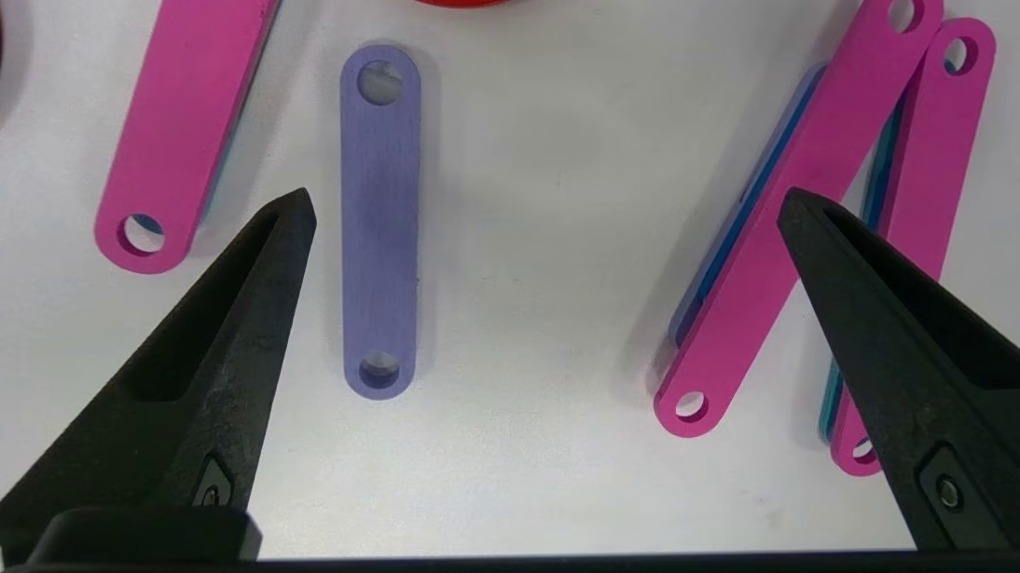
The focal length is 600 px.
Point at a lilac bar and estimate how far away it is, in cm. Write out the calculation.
Pixel: (379, 218)
Opposite edges: (380, 44), (383, 399)
Span in pixels = sqrt((383 - 380)^2 + (399 - 44)^2) = 355 px
True span: about 8.7 cm
Distance = focal length * true span / span in pixels = 600 * 8.7 / 355 = 14.7 cm
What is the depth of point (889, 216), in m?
0.159
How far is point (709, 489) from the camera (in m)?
0.185
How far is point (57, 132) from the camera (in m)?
0.135
